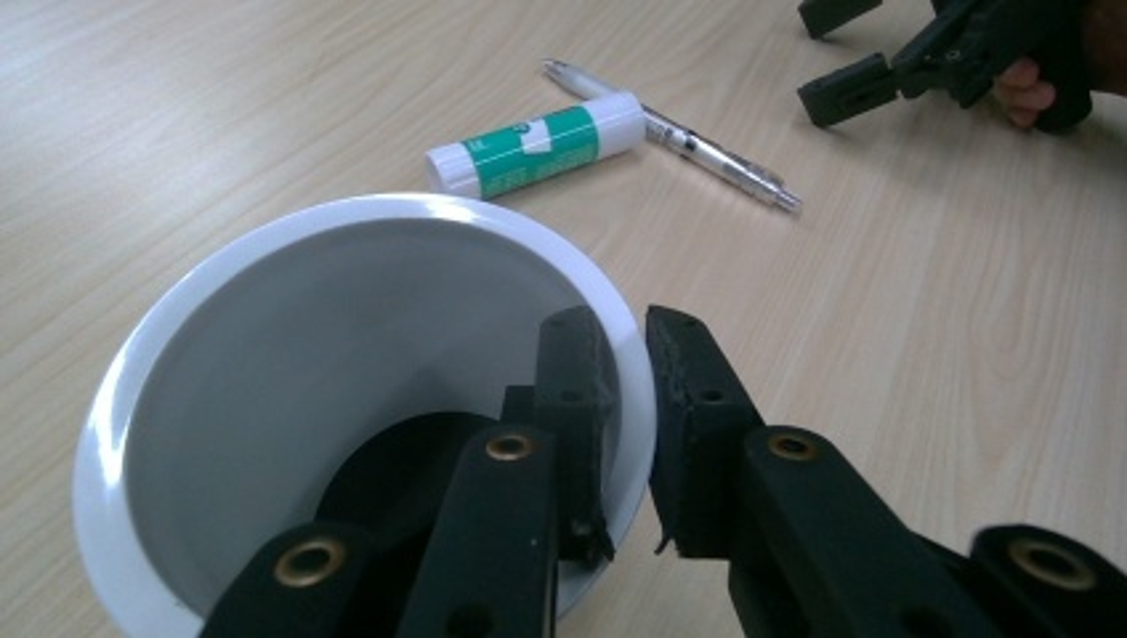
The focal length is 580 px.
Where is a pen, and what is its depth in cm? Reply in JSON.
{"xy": [679, 139], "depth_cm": 27.0}
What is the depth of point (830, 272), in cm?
24.2
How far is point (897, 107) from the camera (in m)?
0.312
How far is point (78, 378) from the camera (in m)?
0.191
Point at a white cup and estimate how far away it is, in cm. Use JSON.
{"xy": [349, 325], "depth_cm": 14.8}
